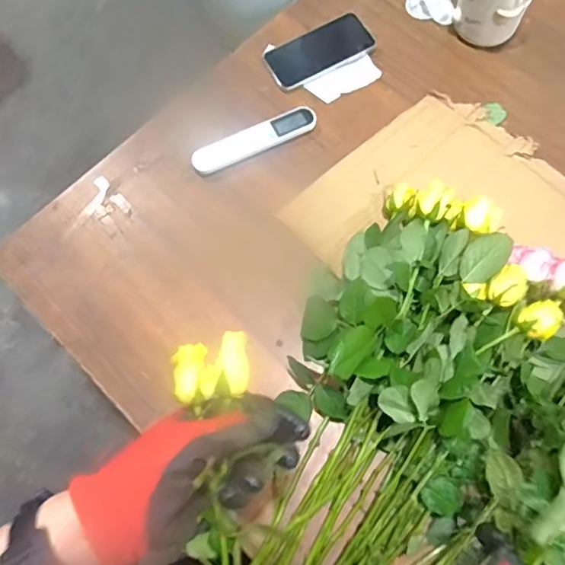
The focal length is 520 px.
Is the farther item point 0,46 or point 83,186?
point 0,46

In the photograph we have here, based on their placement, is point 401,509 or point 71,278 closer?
point 401,509

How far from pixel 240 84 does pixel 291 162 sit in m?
0.150

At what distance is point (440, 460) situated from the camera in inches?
20.54

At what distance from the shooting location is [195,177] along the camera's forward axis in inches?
27.72

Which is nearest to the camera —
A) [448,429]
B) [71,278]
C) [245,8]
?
[448,429]

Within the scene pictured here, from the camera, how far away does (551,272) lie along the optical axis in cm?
55.2

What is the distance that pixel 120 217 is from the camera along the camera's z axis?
68.4cm

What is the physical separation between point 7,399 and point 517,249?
1.235 m

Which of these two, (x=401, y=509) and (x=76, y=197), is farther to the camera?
(x=76, y=197)

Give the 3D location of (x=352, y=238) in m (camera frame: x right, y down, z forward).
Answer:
(0.086, -0.054, 0.635)

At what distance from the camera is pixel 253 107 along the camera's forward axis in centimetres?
72.8

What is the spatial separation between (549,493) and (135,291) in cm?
49.1

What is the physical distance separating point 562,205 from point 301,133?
0.356m

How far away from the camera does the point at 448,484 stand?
0.523m

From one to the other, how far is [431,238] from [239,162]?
28.1 cm

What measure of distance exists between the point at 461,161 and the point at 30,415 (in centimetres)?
116.9

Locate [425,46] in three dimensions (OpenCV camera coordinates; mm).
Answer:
(220, -364, 795)

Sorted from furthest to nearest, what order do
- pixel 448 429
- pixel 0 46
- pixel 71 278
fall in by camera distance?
pixel 0 46
pixel 71 278
pixel 448 429

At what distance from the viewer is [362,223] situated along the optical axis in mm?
663

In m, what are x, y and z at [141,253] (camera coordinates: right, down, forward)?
(-0.183, -0.038, 0.670)

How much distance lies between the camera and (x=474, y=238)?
0.589 metres

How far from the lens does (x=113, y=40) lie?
5.394ft
